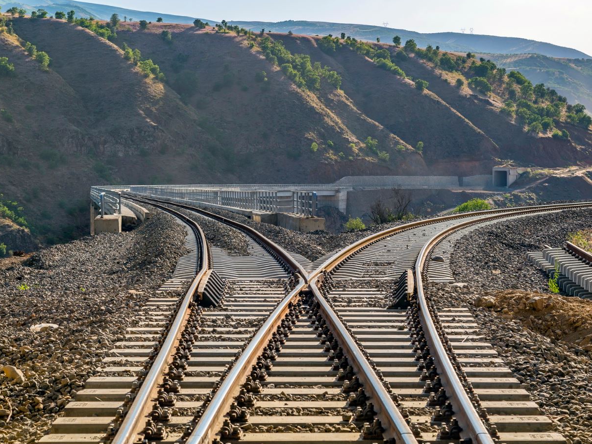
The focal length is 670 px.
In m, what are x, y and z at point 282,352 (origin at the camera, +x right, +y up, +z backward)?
(-0.14, -1.37, -7.04)

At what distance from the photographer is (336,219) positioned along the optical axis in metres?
71.0

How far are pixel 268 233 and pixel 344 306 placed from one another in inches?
428

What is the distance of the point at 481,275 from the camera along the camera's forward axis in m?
13.3

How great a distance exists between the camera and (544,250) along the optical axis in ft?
54.4

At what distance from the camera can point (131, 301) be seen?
9.77 metres

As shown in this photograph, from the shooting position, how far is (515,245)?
19.4m

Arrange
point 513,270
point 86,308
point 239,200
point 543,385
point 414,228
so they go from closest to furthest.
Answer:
point 543,385, point 86,308, point 513,270, point 414,228, point 239,200

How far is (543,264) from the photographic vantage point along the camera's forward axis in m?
15.6

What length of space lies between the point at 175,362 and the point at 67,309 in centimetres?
373

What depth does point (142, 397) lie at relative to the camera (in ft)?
17.3

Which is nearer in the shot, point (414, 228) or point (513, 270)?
point (513, 270)

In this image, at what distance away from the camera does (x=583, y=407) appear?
5669 mm

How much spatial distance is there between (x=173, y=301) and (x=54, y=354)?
249cm

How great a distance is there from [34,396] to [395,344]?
366 centimetres

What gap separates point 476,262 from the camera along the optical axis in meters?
15.3

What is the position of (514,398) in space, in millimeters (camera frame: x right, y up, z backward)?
(1900, -1534, -5800)

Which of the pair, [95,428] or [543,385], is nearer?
[95,428]

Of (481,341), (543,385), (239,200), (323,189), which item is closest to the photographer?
(543,385)

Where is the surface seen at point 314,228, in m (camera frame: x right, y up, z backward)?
(0.72, -0.26, -26.24)

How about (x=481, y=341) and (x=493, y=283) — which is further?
(x=493, y=283)

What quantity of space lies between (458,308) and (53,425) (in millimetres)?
5822

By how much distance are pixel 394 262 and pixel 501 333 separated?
615 cm
